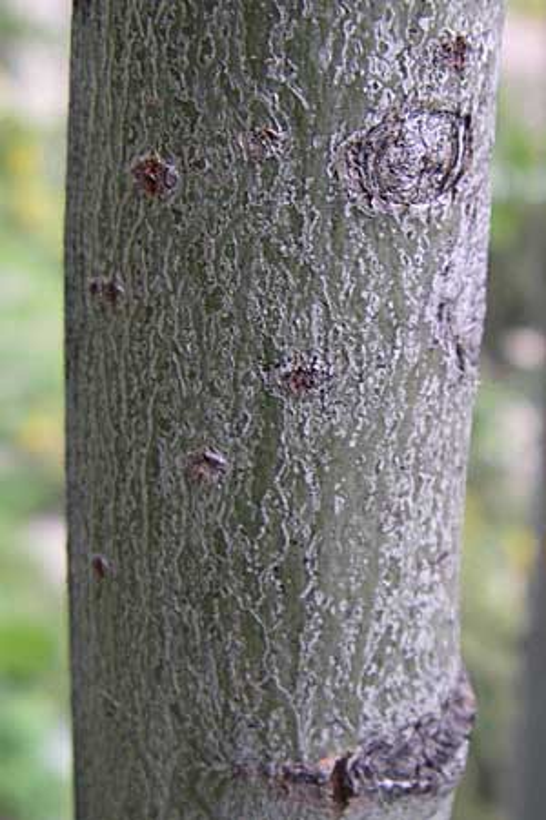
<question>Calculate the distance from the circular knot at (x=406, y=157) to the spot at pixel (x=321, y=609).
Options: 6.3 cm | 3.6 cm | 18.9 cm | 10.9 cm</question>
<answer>10.9 cm</answer>
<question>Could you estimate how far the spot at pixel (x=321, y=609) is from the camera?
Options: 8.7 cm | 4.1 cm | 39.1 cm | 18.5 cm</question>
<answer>39.1 cm</answer>
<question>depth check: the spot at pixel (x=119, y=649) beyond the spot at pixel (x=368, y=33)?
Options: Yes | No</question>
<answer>Yes</answer>
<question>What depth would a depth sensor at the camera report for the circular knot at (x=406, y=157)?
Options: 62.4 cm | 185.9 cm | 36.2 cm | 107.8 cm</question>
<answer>36.2 cm</answer>
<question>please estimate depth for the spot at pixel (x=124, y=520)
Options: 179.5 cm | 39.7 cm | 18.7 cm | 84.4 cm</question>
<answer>39.7 cm</answer>
